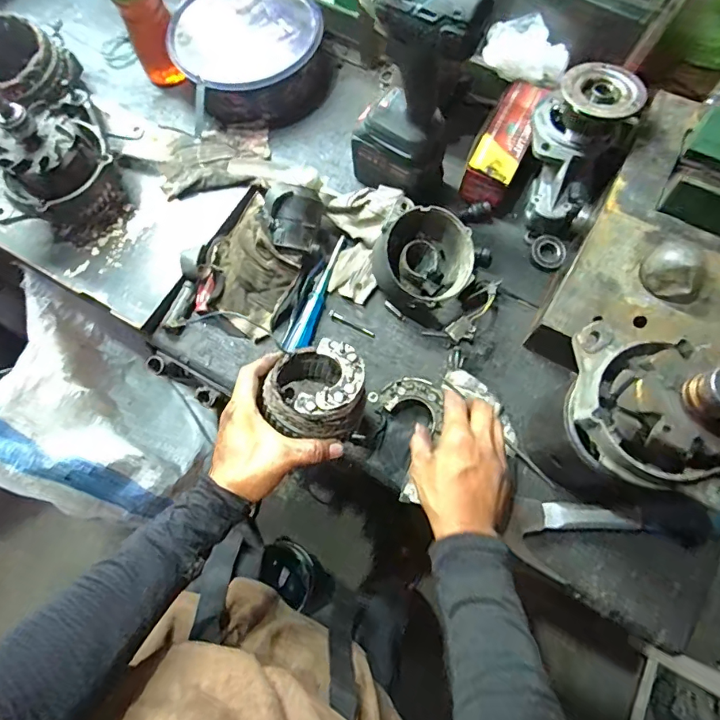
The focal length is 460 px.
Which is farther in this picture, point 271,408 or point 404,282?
point 404,282

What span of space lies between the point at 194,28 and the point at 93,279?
419mm

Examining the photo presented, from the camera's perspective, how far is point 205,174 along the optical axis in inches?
25.03

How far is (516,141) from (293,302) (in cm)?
37.8

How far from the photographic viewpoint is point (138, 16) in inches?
25.10

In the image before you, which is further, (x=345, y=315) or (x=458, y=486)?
(x=345, y=315)

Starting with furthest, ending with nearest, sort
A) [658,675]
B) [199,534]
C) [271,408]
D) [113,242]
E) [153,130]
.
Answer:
1. [658,675]
2. [153,130]
3. [113,242]
4. [271,408]
5. [199,534]

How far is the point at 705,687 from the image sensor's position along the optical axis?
1070 mm

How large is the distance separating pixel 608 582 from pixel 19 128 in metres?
0.84

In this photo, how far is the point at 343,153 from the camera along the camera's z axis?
0.70m

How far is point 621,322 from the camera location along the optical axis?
513 millimetres

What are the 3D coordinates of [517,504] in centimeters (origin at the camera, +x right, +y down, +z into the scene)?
(17.4, 15.8, 52.3)

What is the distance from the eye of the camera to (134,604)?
37.5 cm

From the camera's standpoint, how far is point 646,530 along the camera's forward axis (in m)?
0.52

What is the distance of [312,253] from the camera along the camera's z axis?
0.59 metres

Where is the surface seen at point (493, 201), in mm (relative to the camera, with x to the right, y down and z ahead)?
(192, -230, 657)

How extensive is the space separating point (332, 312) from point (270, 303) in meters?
0.08

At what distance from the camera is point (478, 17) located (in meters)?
0.64

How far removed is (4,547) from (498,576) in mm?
1638

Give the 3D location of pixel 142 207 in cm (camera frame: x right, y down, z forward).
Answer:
(-31.5, -22.1, 64.6)

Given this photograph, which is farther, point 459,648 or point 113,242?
point 113,242

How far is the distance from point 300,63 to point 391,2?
28.9cm

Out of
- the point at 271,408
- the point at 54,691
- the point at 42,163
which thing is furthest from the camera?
the point at 42,163
